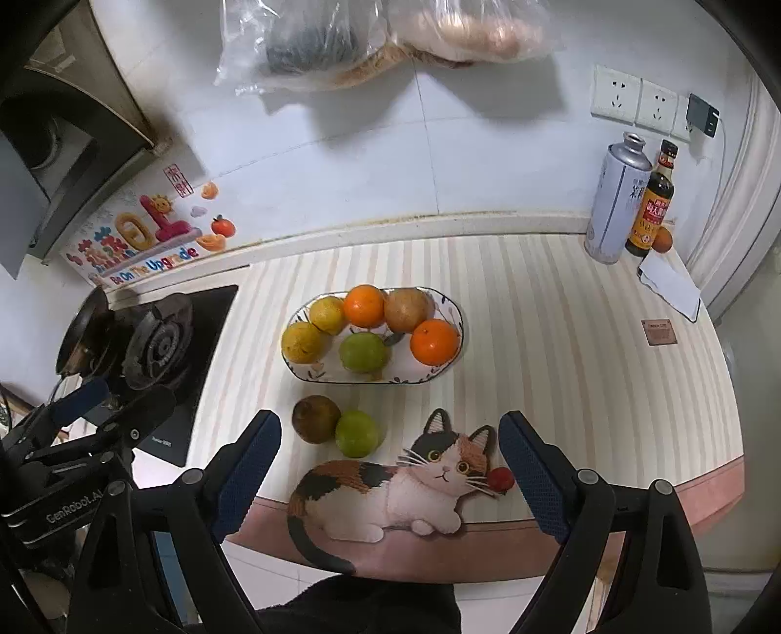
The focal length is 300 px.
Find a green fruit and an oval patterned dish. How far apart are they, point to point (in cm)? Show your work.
Green fruit: at (357, 433), depth ≈ 34.7 cm
Oval patterned dish: at (441, 372), depth ≈ 41.3 cm
Difference across the image ≈ 12.9 cm
Depth difference = 41.3 - 34.7 = 6.6 cm
Straight-line distance = √(difference across the image² + depth difference²) = √(12.9² + 6.6²) = 14.5 cm
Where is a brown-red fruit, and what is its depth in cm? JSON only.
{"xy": [315, 418], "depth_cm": 35.7}
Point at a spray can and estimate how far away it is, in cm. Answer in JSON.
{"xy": [616, 200], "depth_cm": 34.0}
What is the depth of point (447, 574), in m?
0.271
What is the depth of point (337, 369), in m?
0.439
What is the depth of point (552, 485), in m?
0.067
